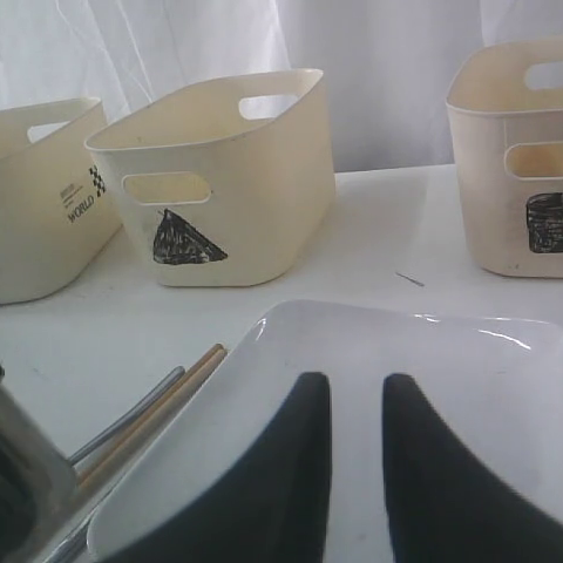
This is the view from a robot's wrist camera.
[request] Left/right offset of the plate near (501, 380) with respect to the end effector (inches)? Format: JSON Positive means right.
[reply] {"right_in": 4}
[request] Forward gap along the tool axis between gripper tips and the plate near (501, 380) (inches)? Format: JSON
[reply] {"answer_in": 9}
